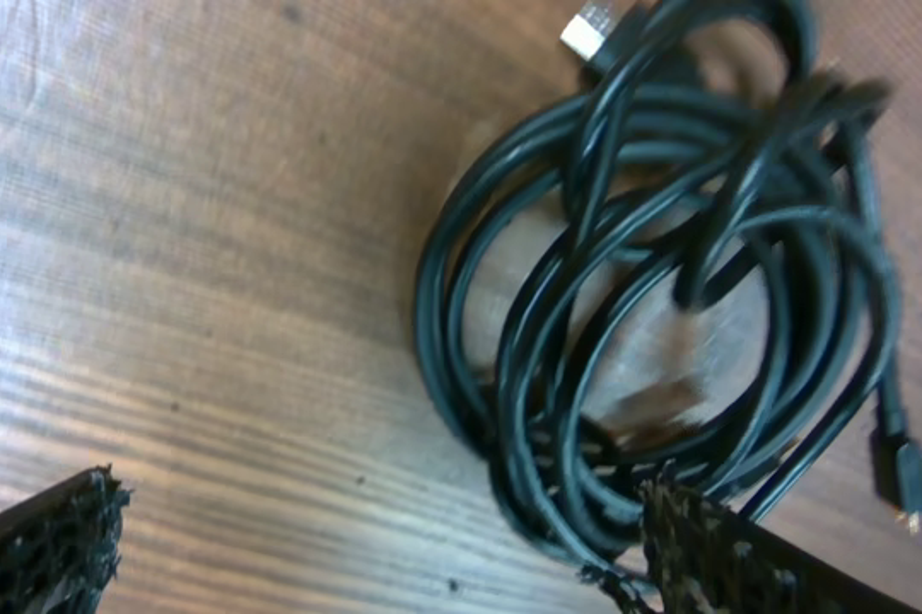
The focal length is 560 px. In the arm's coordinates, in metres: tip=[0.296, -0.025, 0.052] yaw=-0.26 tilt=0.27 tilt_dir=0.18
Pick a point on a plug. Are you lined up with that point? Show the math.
Plug: at (895, 451)
Spot straight below the gripper: (328, 350)
Gap right in the picture: about 0.156 m
Gap up in the picture: about -0.026 m
Picture right, in the arm's axes = (cos(yaw), sin(yaw)) = (cos(-0.26), sin(-0.26)) = (0.966, -0.257)
Picture up, in the arm's axes = (-sin(yaw), cos(yaw)) = (0.257, 0.966)
Move = gap right * picture right + gap up * picture up = 0.156 * (0.966, -0.257) + (-0.026) * (0.257, 0.966) = (0.144, -0.065) m
Target = tip + move = (0.296, -0.025) + (0.144, -0.065) = (0.440, -0.090) m
Length of the move = sqrt(0.144^2 + (-0.065)^2) = 0.158 m
Lined up (within 0.02 m)? 0.158 >= 0.02, so no
